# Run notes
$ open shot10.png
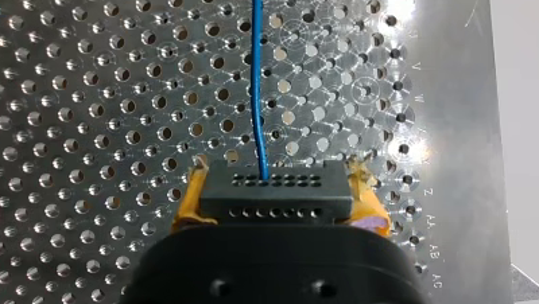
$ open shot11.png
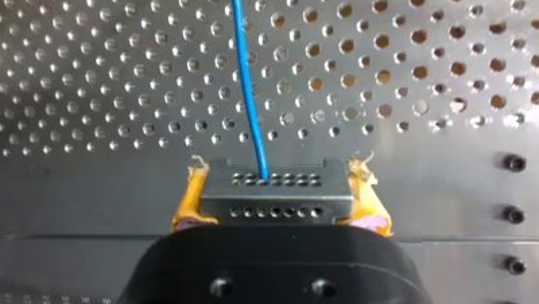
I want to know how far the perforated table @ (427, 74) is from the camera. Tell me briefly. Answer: The camera is 23.2 centimeters from the perforated table @ (427, 74).
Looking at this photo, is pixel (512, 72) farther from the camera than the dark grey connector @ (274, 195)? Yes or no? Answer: Yes
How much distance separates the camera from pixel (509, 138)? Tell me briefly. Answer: About 22.6 centimeters from the camera.
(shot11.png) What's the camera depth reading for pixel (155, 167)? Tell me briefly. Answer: Pixel (155, 167) sits about 29.1 centimeters away.
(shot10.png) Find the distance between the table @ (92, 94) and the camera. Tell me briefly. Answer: 26.0 centimeters from the camera.
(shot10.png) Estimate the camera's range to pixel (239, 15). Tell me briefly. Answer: Roughly 25.6 centimeters from the viewpoint.
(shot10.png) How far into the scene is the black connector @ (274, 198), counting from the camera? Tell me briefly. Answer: Roughly 10.7 centimeters.
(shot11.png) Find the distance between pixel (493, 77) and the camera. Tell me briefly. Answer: Estimated at 22.3 centimeters.
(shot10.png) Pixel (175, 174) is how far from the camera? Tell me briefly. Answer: I'd estimate 26.4 centimeters.
